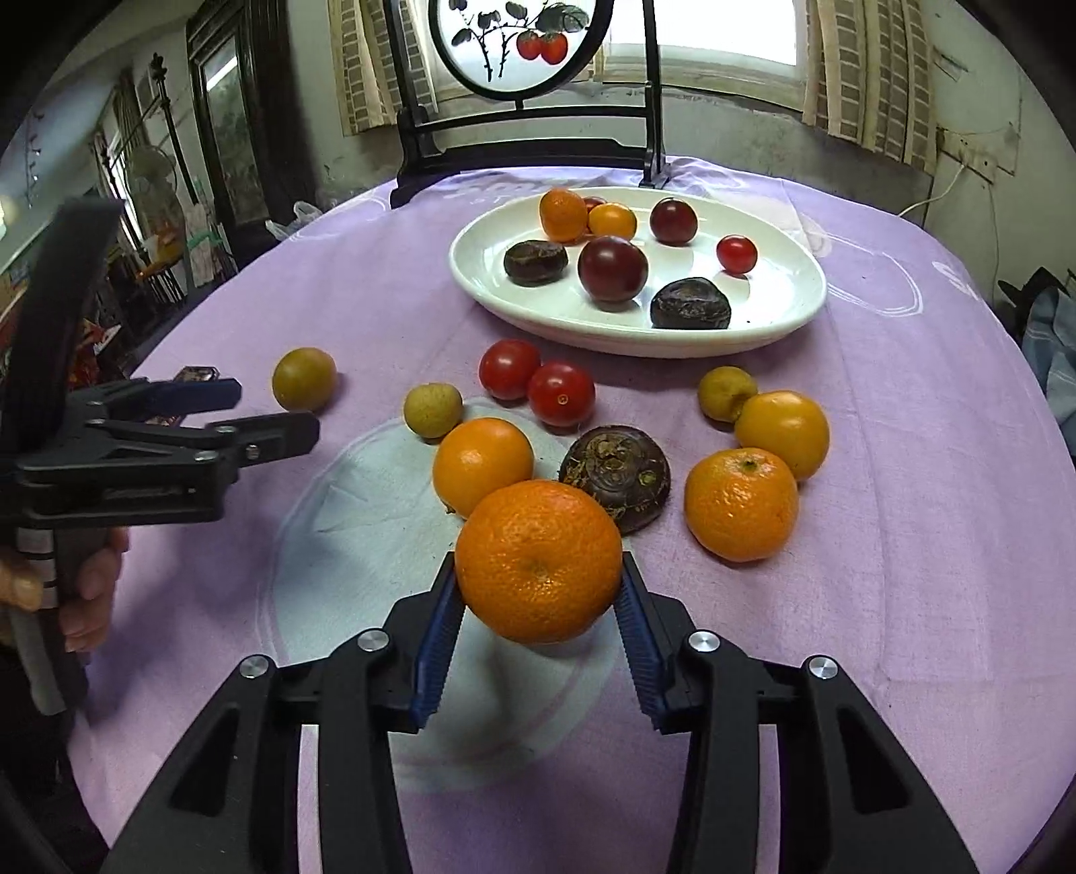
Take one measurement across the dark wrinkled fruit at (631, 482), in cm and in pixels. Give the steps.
True size ≈ 4.1 cm
Endpoints: (579, 437), (663, 509)
Size in the image = √((663 - 579)² + (509 - 437)²) = 111 px
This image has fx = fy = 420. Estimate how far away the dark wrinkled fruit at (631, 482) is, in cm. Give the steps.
Depth = focal length · true size / size in the image = 420 · 4.1 / 111 = 15.5 cm
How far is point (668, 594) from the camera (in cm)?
13.3
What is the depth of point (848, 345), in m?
0.203
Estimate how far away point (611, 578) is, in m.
0.100
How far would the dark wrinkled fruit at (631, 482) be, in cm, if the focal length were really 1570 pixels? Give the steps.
Depth = focal length · true size / size in the image = 1570 · 4.1 / 111 = 58.0 cm
